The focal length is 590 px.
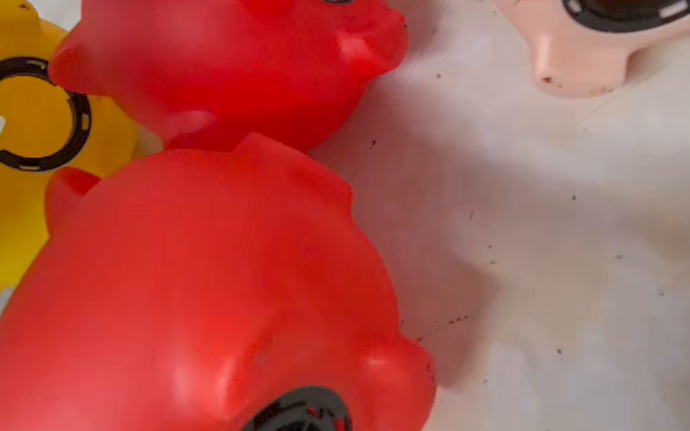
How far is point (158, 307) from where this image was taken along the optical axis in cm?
12.6

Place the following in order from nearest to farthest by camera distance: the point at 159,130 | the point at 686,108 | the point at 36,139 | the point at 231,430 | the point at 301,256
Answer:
1. the point at 231,430
2. the point at 301,256
3. the point at 686,108
4. the point at 159,130
5. the point at 36,139

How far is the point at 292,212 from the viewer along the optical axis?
5.86 inches

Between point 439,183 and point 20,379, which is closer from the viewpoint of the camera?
point 20,379

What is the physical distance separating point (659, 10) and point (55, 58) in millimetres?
198

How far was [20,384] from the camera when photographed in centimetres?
13.1

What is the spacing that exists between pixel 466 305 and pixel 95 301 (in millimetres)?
112

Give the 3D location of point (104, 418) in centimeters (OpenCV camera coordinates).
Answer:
(-4.6, 3.6, 12.2)

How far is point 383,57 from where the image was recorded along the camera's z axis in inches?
7.71

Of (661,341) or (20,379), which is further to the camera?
(661,341)

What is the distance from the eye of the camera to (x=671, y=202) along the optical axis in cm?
16.7

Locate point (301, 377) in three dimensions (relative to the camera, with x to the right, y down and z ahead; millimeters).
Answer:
(-9, 32, 130)

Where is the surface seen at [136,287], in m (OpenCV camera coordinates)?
(-0.043, 0.014, 0.130)

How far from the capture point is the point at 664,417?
156 millimetres

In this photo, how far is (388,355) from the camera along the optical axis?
0.15 metres

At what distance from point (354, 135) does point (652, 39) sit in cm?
11.4

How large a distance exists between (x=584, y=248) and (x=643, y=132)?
39mm

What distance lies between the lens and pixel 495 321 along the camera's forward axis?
0.19 m

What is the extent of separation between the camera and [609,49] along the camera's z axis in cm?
16.3

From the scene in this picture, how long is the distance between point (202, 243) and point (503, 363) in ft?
0.33

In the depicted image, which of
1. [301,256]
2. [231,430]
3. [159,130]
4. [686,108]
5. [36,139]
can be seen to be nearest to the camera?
[231,430]

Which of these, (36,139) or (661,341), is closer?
(661,341)

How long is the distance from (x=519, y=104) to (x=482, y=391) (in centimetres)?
9.0
